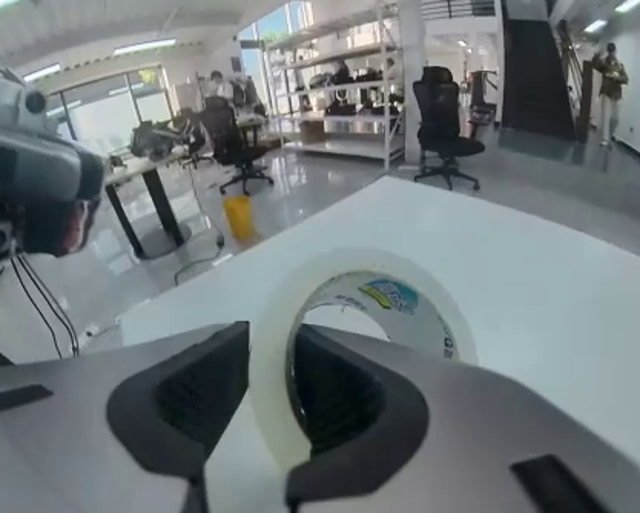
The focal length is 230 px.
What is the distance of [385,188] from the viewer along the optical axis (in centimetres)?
49.3

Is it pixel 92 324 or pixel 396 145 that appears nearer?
pixel 92 324

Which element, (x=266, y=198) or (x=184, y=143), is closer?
(x=184, y=143)

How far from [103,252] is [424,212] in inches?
106.54

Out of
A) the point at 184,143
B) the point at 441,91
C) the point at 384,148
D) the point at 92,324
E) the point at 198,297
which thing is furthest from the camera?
the point at 384,148

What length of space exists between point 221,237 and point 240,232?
0.23 metres

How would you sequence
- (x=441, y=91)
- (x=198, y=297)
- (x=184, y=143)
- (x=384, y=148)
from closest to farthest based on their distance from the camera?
1. (x=198, y=297)
2. (x=184, y=143)
3. (x=441, y=91)
4. (x=384, y=148)

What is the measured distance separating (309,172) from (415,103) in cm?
161.5

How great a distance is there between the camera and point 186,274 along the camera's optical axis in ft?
5.12

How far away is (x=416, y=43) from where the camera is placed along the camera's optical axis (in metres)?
1.96

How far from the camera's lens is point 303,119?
313.9 cm

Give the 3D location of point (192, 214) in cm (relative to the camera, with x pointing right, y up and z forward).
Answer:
(-137.4, 42.6, 223.0)

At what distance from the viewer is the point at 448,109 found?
1943mm

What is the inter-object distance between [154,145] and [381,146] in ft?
9.09

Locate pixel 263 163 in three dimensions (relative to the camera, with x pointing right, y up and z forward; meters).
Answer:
(-0.863, 1.436, 3.313)

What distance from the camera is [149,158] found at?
124.9 cm

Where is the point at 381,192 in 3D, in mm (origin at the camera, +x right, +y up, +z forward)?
(132, 130, 475)

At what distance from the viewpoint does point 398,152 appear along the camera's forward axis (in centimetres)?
292.1

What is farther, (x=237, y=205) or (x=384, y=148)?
(x=384, y=148)

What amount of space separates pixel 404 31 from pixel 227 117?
94.33 inches

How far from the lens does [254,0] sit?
7.676 feet

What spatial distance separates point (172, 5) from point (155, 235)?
3.64 m

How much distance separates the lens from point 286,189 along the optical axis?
253.5 centimetres
